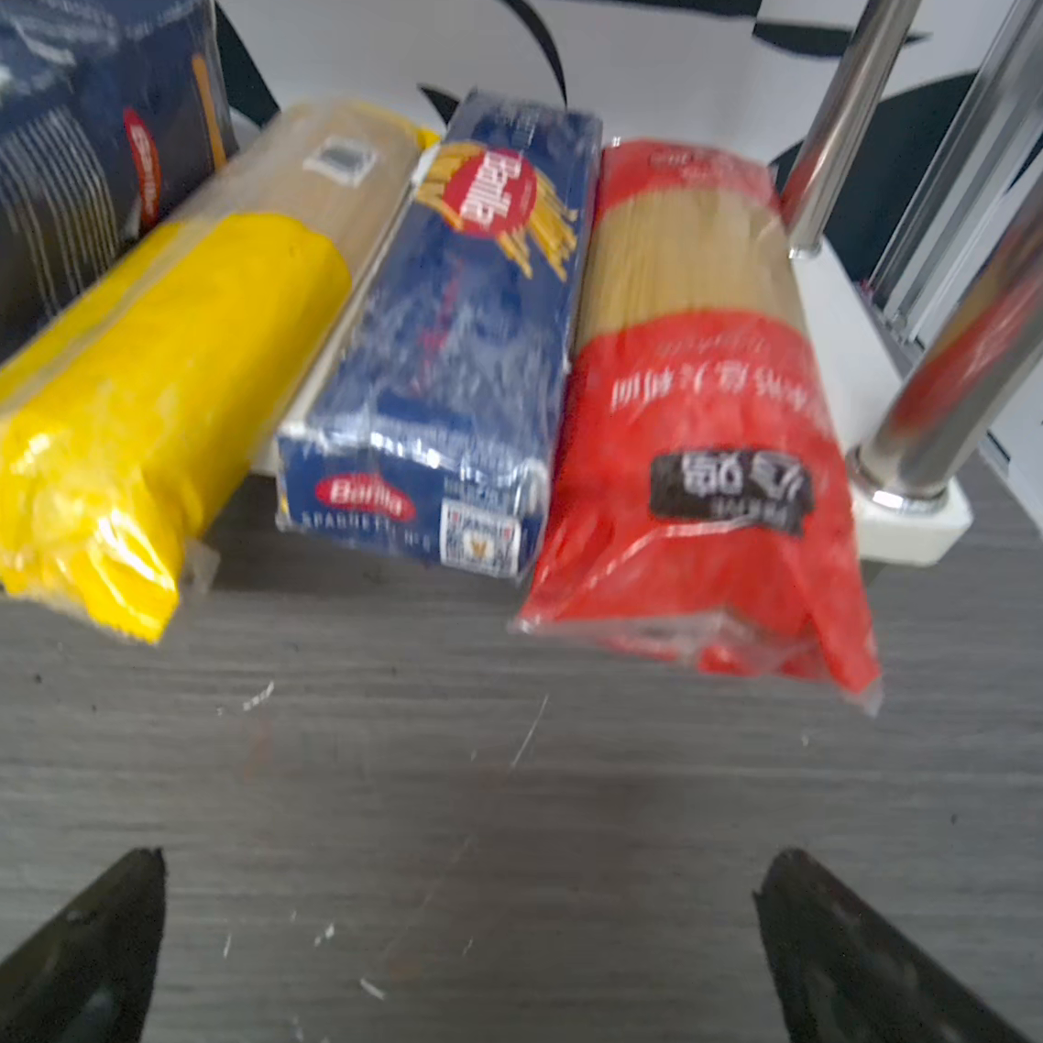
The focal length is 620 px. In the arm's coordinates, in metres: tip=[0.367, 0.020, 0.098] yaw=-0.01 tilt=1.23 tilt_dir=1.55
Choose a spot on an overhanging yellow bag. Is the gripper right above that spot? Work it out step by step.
Overhanging yellow bag: at (125, 400)
Where the gripper would land: (454, 995)
Offset right in the picture: about -0.083 m
Offset up in the picture: about 0.099 m
Picture right, in the arm's axes = (cos(yaw), sin(yaw)) = (cos(-0.01), sin(-0.01)) = (1.000, -0.010)
Picture up, in the arm's axes = (-sin(yaw), cos(yaw)) = (0.010, 1.000)
Move = offset right * picture right + offset up * picture up = -0.083 * (1.000, -0.010) + 0.099 * (0.010, 1.000) = (-0.082, 0.100) m
Goal = tip + move = (0.367, 0.020) + (-0.082, 0.100) = (0.285, 0.120) m
Distance to move = sqrt((-0.082)^2 + 0.100^2) = 0.129 m
Lined up (within 0.02 m)? 0.129 >= 0.02, so no
